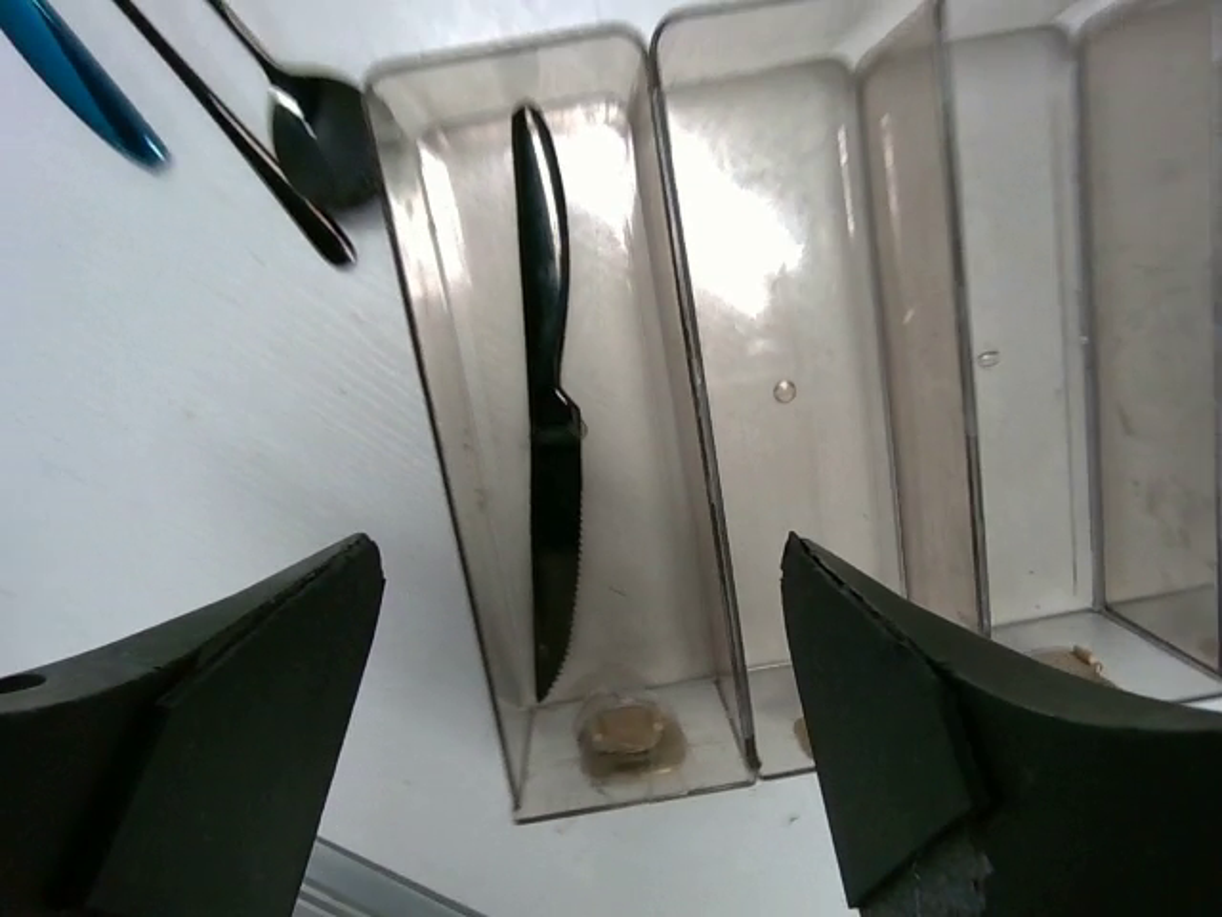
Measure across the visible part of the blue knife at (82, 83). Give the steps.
Physical span ≈ 1.7 cm
Endpoints: (62, 100), (100, 68)
Span in the image = √((100 − 62)² + (100 − 68)²) = 50 px
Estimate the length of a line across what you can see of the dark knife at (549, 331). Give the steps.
Physical span ≈ 20.2 cm
Endpoints: (540, 110), (563, 662)
Span in the image = √((563 − 540)² + (662 − 110)²) = 552 px
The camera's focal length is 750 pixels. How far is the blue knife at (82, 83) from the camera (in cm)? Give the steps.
Depth = focal length × physical span ÷ span in the image = 750 × 1.7 ÷ 50 = 25.5 cm
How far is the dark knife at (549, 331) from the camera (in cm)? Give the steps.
Depth = focal length × physical span ÷ span in the image = 750 × 20.2 ÷ 552 = 27.4 cm
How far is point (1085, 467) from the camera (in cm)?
28.8
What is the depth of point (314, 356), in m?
0.27
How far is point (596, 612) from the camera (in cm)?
29.3
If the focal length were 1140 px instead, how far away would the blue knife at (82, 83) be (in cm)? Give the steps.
Depth = focal length × physical span ÷ span in the image = 1140 × 1.7 ÷ 50 = 38.8 cm
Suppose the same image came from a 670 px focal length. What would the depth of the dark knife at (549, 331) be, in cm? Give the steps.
Depth = focal length × physical span ÷ span in the image = 670 × 20.2 ÷ 552 = 24.5 cm
